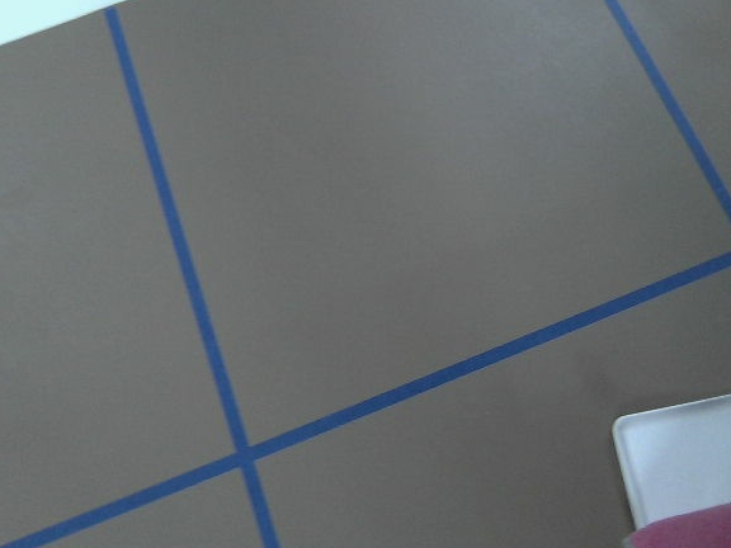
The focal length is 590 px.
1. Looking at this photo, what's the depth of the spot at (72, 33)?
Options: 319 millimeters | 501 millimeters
501 millimeters
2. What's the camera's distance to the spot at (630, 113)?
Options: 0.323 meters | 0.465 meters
0.465 meters
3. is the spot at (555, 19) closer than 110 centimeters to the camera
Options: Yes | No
Yes
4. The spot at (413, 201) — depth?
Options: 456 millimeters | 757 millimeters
456 millimeters
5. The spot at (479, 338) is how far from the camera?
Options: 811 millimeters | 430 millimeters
430 millimeters
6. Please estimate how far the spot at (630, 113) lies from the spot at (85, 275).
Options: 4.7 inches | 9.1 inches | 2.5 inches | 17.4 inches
17.4 inches
